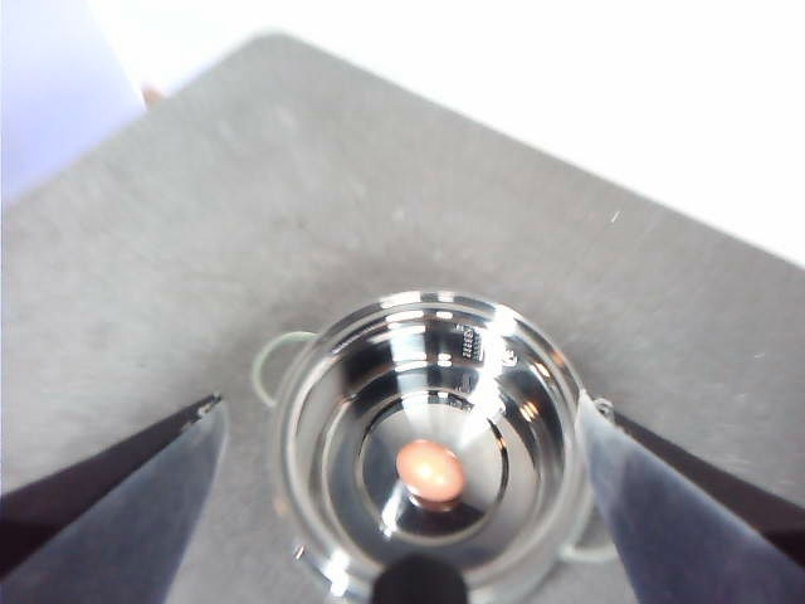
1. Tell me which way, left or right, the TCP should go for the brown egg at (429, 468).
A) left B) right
B
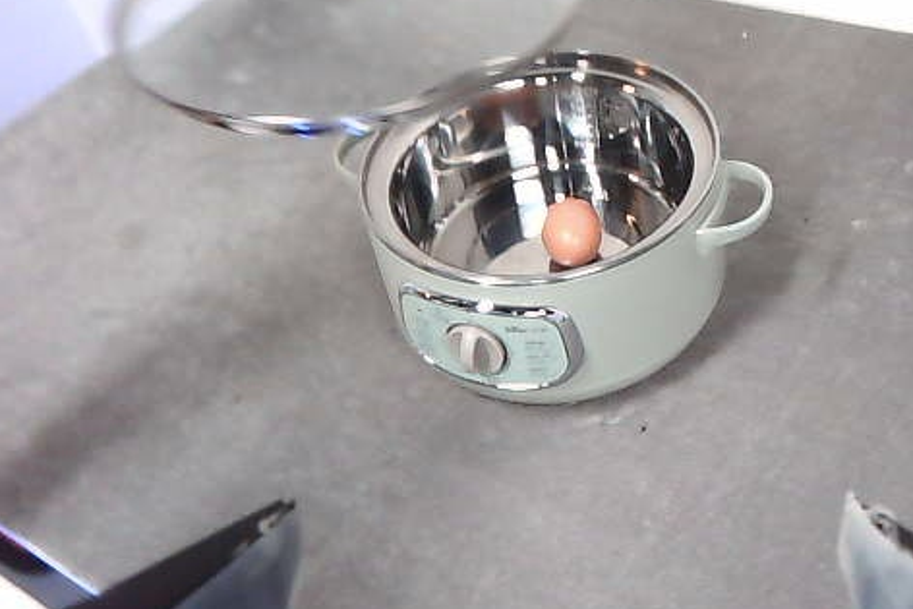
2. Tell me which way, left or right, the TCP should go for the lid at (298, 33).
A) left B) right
A
